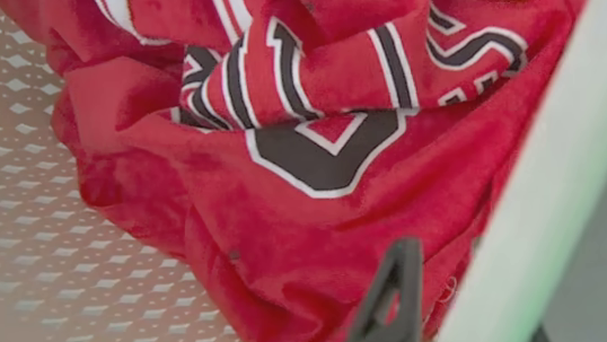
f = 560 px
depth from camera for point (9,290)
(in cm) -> 24.8 centimetres.
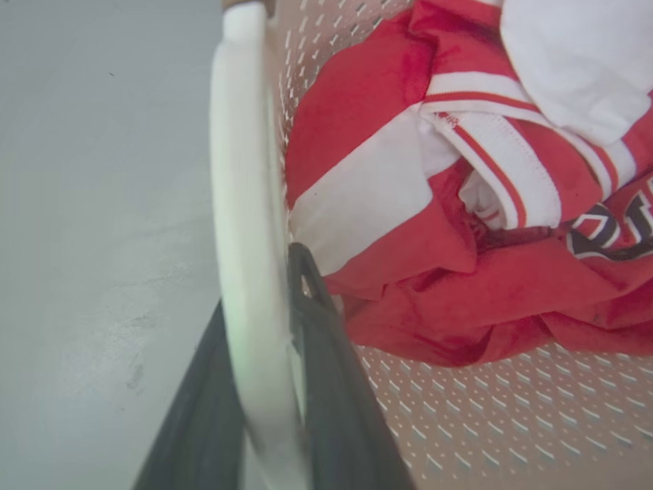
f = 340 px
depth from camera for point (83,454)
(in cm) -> 23.8 centimetres.
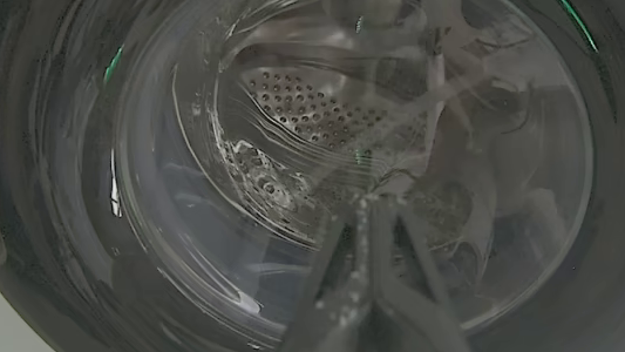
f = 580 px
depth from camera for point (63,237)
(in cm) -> 41.1 centimetres.
